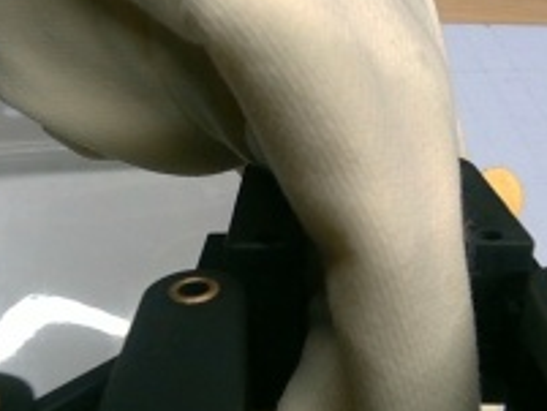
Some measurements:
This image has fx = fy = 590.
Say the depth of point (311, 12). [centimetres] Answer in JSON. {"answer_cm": 7}
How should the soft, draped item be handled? Grip it gently, avoid snagging
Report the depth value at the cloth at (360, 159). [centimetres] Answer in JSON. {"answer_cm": 7}
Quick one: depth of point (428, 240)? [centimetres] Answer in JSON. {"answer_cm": 7}
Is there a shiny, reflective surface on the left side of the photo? Yes, there is a glossy grey surface with a bright reflection on the left.
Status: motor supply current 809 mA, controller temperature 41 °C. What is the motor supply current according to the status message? The motor supply current is 809 mA.
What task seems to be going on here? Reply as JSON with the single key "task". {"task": "holding or moving a piece of fabric with the gripper"}
